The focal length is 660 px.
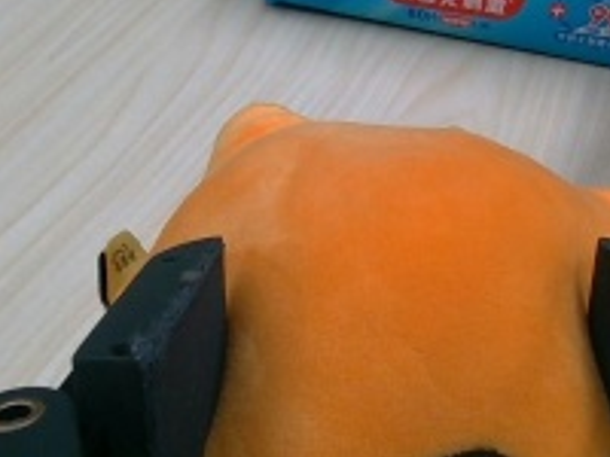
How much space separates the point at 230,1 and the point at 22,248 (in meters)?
0.16

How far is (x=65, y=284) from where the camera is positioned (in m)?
0.23

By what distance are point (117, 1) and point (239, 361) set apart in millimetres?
289

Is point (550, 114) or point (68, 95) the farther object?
point (68, 95)

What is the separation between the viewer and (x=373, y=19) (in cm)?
30.2

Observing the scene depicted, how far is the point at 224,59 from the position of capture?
0.984 feet

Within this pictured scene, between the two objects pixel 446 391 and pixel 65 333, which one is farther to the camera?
pixel 65 333

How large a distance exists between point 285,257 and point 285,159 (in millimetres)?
26

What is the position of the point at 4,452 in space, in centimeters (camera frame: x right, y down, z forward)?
(-2.7, 2.0, 6.0)

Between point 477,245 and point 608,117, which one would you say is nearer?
point 477,245

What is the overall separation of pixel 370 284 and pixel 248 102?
20.0 cm

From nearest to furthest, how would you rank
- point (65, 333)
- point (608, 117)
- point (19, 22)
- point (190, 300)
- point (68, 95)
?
point (190, 300)
point (65, 333)
point (608, 117)
point (68, 95)
point (19, 22)

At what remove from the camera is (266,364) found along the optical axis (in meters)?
0.09

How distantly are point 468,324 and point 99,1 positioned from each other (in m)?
0.31

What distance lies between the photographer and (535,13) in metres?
0.26

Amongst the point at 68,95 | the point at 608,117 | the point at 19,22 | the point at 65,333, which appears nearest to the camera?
the point at 65,333

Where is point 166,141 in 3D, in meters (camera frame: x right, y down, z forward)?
(-0.055, -0.035, 0.271)

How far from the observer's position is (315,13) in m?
0.32

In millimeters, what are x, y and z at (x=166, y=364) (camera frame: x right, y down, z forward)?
(-15, 14, 71)

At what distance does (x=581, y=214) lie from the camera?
114 millimetres

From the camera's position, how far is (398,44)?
0.969 feet

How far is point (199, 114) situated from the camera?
0.28 m

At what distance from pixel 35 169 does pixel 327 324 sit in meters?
0.21
